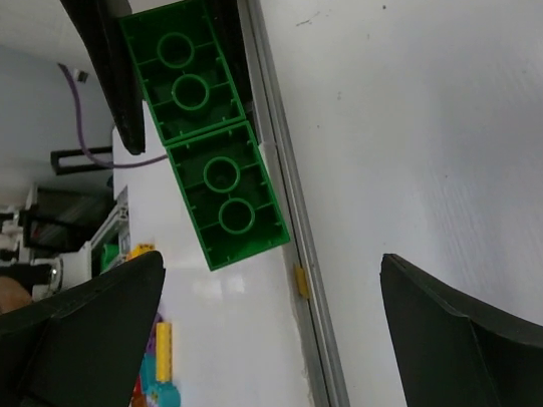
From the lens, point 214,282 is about 57.6 cm away.
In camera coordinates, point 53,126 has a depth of 268.3 cm.
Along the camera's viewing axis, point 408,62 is 35.1 cm out.
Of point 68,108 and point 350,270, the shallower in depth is point 350,270.
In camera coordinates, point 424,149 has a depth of 32.8 cm.
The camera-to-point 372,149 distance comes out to 37.3 cm.
